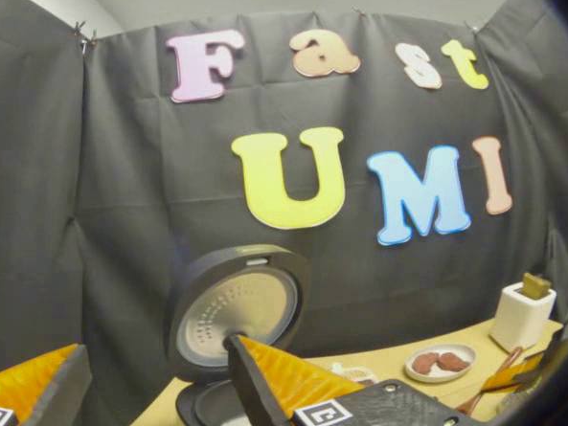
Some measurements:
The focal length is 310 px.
> Looking at this photo, would you say the point at (x=15, y=88) is nearer to the camera than the point at (x=63, y=111)? True or false?
True
> For this image, determine the depth of the point at (x=177, y=155). Report lengths in centimeters.
Around 93.3 cm
> Quick one: depth of the point at (x=260, y=83)? Report lengths in centimeters.
Around 100.8 cm
